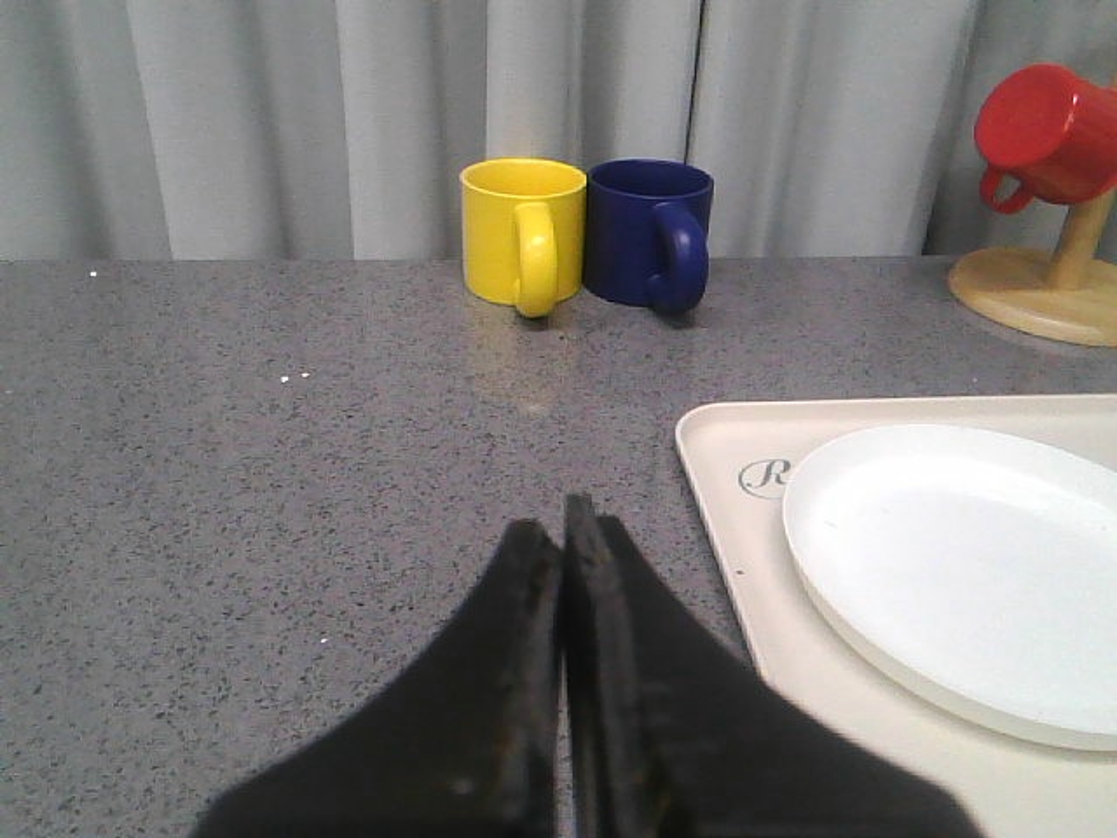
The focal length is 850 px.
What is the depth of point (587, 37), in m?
0.614
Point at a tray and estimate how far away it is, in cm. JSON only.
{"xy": [1025, 789], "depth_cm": 28.6}
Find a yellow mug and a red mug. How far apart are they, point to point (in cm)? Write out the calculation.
Yellow mug: pixel (520, 201), depth ≈ 55.8 cm
Red mug: pixel (1044, 131), depth ≈ 51.2 cm
Offset in the image plane ≈ 31.4 cm
Depth offset = 55.8 - 51.2 = 4.6 cm
Straight-line distance = √(offset in the image plane² + depth offset²) = √(31.4² + 4.6²) = 31.7 cm
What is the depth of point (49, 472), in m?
0.424
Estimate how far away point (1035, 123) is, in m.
0.517
